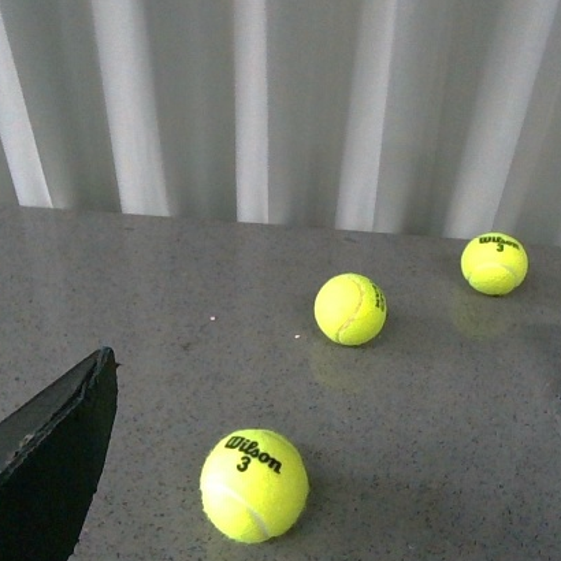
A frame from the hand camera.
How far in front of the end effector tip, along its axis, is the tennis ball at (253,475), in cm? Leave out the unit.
14.2
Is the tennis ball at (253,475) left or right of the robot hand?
left
